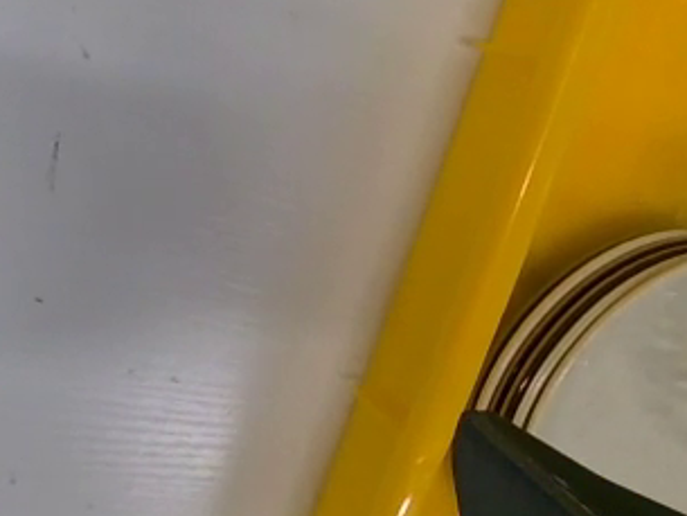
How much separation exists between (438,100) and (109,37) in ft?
0.365

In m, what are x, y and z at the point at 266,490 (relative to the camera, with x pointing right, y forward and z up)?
(-0.029, 0.327, -0.087)

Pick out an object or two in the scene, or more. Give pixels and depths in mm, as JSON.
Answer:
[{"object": "stacked plates", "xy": [629, 348], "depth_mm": 328}]

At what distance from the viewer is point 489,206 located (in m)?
0.264

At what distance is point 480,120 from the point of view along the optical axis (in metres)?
0.289

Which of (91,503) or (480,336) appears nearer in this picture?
(480,336)

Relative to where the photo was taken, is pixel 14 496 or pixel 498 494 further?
pixel 14 496

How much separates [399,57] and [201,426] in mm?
141

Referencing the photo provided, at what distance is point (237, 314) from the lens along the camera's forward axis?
0.978 ft

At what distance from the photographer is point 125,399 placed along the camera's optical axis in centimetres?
29.1

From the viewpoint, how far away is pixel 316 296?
0.309 metres

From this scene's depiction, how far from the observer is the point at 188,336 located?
0.960 feet

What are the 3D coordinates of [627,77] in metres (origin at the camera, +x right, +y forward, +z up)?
(0.100, 0.331, 0.063)

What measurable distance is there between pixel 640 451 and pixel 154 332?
0.197 m

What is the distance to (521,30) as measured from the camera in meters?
0.279

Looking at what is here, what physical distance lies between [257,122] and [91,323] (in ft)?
0.271

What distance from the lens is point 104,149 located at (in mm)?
261

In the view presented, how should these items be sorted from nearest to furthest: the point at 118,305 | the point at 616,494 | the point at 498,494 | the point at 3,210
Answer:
the point at 616,494
the point at 498,494
the point at 3,210
the point at 118,305
